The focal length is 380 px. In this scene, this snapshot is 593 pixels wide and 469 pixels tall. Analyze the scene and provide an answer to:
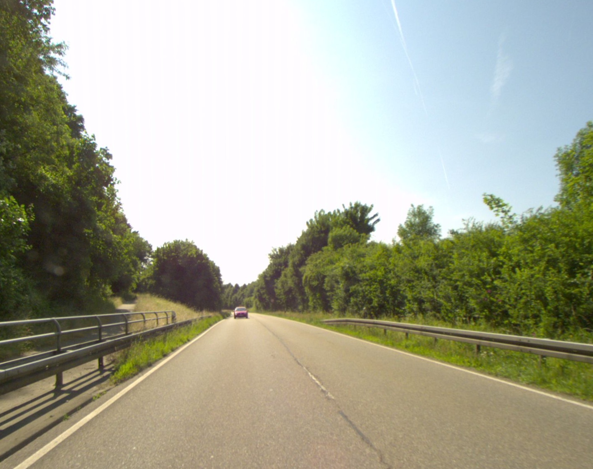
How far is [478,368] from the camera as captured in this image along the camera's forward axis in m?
8.61

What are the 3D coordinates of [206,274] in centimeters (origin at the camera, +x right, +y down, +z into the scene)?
(-1323, 572, 5332)

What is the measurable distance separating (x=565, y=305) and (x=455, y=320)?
4.83 meters

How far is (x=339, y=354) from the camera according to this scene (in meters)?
11.6

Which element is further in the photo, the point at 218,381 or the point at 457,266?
the point at 457,266

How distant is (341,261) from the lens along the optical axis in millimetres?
29727

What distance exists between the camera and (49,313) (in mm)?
13673

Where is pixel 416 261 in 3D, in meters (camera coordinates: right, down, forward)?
(5.99, 1.51, 20.49)

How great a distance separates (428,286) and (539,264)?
568 cm

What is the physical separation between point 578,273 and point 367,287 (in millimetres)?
12485

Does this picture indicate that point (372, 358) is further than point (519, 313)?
No

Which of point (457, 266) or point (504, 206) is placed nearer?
point (504, 206)

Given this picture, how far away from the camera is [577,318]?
10162mm

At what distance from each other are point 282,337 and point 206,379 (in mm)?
9880

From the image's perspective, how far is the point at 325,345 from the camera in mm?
14216

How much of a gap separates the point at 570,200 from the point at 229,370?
13982 mm

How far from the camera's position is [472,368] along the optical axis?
8.89 meters

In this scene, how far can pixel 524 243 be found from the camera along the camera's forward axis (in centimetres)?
1266

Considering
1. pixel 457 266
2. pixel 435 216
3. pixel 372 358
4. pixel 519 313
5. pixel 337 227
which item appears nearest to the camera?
pixel 372 358

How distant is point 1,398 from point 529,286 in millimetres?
12786

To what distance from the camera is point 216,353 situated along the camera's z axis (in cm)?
1167

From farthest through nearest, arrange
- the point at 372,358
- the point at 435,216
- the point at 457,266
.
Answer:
the point at 435,216 > the point at 457,266 > the point at 372,358

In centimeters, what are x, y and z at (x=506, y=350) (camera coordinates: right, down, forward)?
(431, 248, 826)
